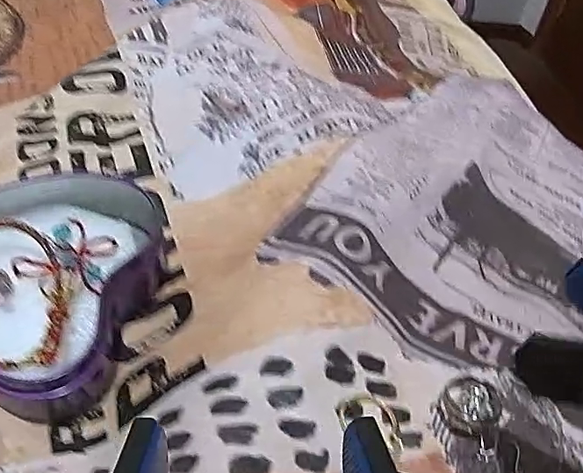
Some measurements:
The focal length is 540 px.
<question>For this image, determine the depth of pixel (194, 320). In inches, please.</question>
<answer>Around 8.0 in</answer>
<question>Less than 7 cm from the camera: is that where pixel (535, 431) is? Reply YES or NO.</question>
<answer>NO</answer>
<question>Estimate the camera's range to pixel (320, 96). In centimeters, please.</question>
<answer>Around 30.5 cm</answer>
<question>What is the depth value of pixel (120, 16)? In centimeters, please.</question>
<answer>Around 53.1 cm</answer>
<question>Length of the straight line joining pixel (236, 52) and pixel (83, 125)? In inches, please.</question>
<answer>Around 5.1 in</answer>
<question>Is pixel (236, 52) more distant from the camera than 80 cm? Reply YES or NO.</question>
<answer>NO</answer>
